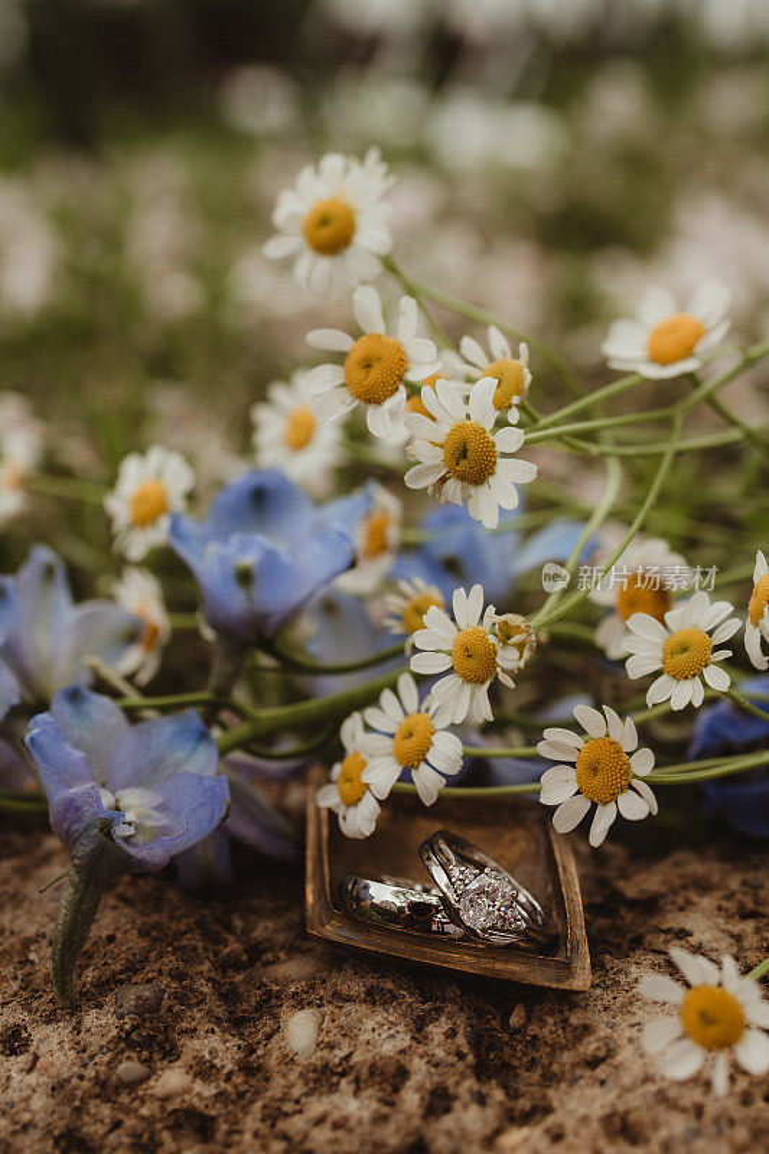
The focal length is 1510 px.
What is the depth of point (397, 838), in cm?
23.7
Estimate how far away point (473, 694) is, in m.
0.211
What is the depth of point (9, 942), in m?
0.234
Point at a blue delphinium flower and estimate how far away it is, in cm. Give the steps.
Location: (117, 801)
Edge pixels: (65, 1003), (140, 723)
Apparent size = √((140 − 65)² + (1003 − 723)²) = 290 px
Actual size ≈ 4.2 cm
Depth = focal length × actual size ÷ apparent size = 1510 × 4.2 ÷ 290 = 21.9 cm
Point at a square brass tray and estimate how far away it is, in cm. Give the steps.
Location: (401, 859)
Edge pixels: (309, 847), (583, 916)
Apparent size = √((583 − 309)² + (916 − 847)²) = 283 px
Actual size ≈ 4.3 cm
Depth = focal length × actual size ÷ apparent size = 1510 × 4.3 ÷ 283 = 22.9 cm
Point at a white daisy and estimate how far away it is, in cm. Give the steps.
Location: (596, 772)
Edge pixels: (589, 706), (599, 844)
Apparent size = √((599 − 589)² + (844 − 706)²) = 138 px
Actual size ≈ 1.9 cm
Depth = focal length × actual size ÷ apparent size = 1510 × 1.9 ÷ 138 = 20.8 cm
